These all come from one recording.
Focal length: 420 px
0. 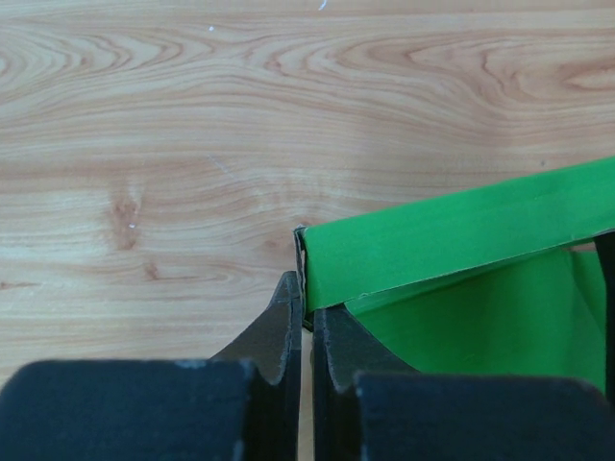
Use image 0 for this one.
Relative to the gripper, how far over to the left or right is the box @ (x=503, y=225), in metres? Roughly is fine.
Probably 0.05 metres right.

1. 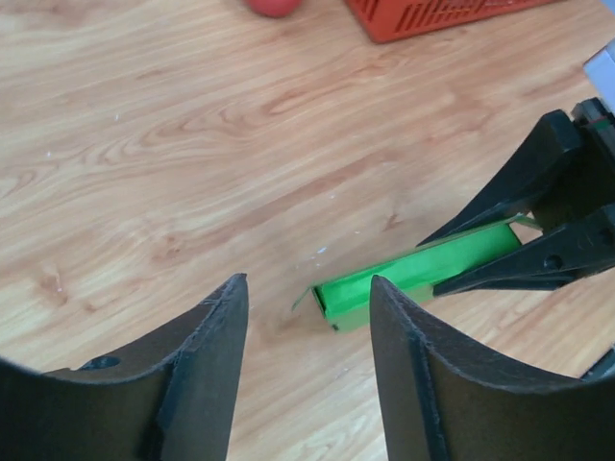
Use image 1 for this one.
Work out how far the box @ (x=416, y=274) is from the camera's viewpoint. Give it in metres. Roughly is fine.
Roughly 0.25 metres.

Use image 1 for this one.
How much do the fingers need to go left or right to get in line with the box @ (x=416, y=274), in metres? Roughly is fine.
Approximately 0.06 metres right.

